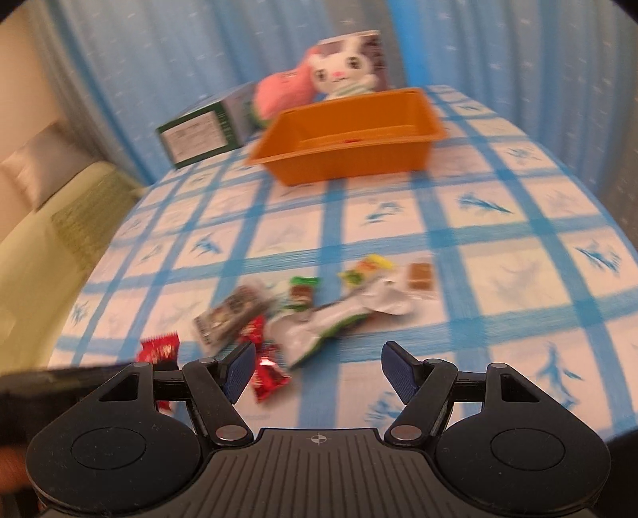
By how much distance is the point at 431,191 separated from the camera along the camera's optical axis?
1.113 feet

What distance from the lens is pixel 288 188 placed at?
43.2 cm

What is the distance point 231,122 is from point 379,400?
2.065 ft

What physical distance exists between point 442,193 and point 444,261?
115mm

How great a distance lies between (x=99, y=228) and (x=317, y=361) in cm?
125.2

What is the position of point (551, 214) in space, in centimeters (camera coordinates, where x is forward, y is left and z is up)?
(25.7, -26.4, 6.9)

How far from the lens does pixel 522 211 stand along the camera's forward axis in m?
0.27

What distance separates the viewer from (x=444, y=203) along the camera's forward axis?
0.32 m

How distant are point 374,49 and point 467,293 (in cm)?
55.8

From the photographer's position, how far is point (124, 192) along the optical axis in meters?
1.14

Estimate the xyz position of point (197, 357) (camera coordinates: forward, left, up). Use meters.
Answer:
(0.262, 0.116, -0.078)

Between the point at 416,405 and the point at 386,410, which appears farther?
the point at 386,410

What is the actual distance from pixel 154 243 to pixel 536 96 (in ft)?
3.22

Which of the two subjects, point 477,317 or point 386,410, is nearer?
point 386,410

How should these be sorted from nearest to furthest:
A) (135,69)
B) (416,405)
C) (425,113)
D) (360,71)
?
(416,405) → (425,113) → (360,71) → (135,69)

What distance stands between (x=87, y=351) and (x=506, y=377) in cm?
44.8

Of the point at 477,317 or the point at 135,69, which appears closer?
the point at 477,317

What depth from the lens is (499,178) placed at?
323 millimetres

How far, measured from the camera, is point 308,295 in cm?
26.5

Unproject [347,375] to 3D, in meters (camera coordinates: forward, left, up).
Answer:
(0.214, -0.022, -0.075)

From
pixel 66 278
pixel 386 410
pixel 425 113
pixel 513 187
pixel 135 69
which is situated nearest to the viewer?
pixel 386 410

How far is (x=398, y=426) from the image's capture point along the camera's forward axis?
0.06 meters

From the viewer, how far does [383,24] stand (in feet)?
1.87
